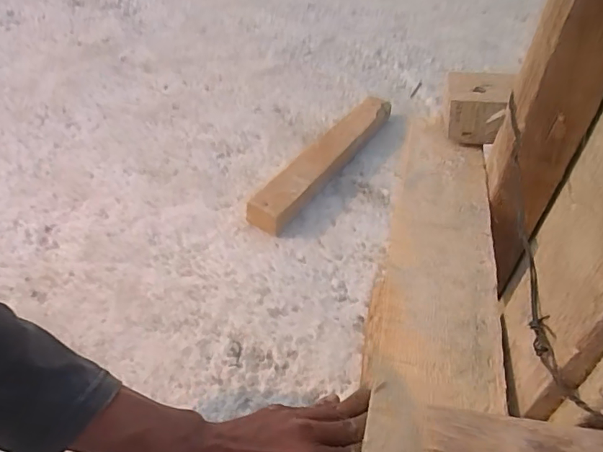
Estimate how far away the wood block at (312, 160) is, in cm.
75.4
